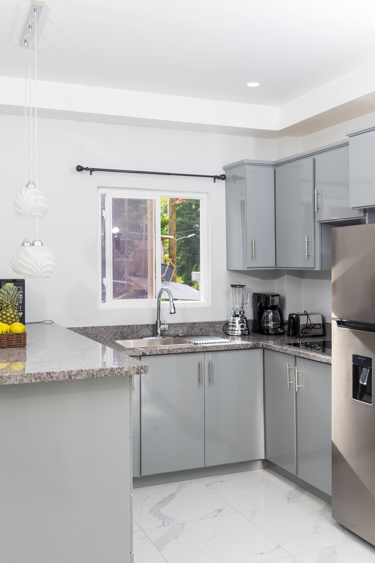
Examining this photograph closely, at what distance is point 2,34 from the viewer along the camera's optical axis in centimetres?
260

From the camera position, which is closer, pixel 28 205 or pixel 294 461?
pixel 28 205

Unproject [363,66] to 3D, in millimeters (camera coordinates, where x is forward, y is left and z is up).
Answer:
(3063, -1066, 1301)

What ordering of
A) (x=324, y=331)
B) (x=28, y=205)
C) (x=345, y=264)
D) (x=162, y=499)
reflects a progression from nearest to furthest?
(x=28, y=205), (x=345, y=264), (x=162, y=499), (x=324, y=331)

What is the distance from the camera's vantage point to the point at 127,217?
3813mm

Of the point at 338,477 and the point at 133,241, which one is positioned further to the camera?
the point at 133,241

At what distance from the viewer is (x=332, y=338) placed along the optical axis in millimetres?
2635

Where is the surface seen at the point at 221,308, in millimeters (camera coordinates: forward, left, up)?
(4031, -274, -214)

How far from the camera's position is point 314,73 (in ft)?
10.4

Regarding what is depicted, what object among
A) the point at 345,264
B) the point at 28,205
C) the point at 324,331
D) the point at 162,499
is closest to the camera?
the point at 28,205

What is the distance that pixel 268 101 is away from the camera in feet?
12.2

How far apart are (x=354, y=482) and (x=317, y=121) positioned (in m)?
2.43

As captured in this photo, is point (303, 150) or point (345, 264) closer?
point (345, 264)

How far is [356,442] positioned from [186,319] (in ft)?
5.66

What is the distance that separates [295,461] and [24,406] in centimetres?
201

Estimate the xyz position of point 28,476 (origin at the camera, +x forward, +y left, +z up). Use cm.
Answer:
(177, 56, -69)

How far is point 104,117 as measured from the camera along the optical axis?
11.5ft

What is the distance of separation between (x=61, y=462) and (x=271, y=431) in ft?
6.47

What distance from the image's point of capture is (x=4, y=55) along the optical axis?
2874 millimetres

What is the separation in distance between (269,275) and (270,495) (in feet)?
5.69

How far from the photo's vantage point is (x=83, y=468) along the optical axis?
1.84 metres

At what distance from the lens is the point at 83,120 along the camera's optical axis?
141 inches

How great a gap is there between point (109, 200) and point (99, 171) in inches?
8.6
